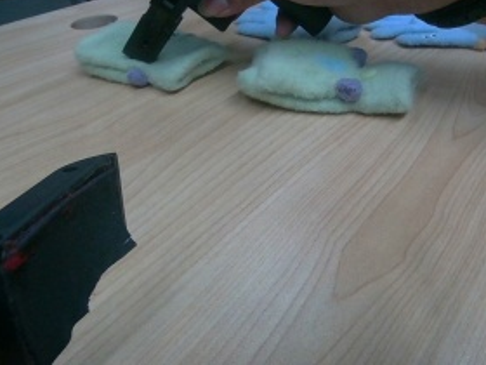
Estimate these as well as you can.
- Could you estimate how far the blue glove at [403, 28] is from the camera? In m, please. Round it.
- about 0.33 m
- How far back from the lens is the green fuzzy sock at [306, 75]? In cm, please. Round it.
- about 24 cm
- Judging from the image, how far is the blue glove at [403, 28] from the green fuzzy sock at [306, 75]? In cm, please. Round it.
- about 15 cm
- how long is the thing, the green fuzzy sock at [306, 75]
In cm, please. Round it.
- about 11 cm
